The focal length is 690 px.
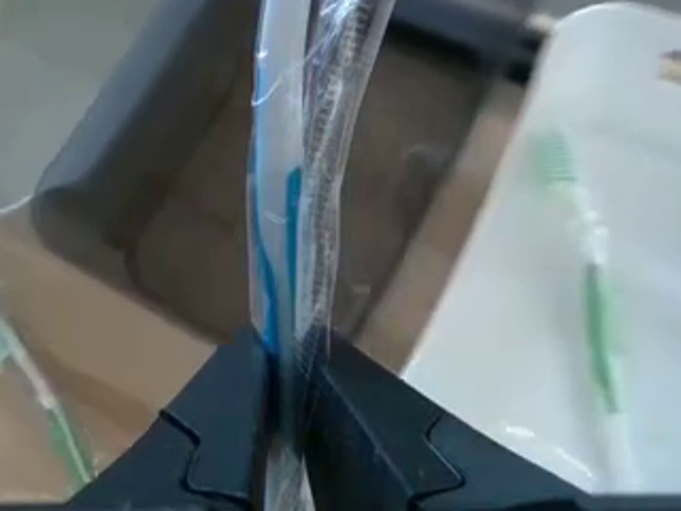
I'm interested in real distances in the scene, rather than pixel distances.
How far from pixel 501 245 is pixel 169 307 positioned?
15.6 cm

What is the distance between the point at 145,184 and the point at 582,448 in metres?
0.23

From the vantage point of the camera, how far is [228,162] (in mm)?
347

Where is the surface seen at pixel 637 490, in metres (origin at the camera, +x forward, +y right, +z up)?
(0.289, 0.113, -0.091)

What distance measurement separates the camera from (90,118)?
0.28m

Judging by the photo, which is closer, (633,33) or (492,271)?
(633,33)

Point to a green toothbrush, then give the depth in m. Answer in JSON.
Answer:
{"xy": [590, 303], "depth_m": 0.310}

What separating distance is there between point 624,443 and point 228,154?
0.709ft

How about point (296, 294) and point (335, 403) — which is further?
point (296, 294)

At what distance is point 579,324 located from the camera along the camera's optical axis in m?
0.31

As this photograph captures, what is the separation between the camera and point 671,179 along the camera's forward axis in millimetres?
330

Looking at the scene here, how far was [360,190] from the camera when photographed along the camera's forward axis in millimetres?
338

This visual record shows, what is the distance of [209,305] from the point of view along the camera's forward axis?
326 mm

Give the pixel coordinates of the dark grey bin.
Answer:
[235,147]

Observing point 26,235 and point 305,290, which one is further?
point 26,235

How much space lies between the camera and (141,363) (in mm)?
318

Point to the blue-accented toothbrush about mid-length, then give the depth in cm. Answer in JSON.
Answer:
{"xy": [281, 324], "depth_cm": 11.2}

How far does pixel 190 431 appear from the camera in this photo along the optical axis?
0.07 m

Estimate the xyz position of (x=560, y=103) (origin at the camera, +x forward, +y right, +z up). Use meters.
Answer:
(0.306, 0.090, 0.064)

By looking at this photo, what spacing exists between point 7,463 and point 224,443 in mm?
289
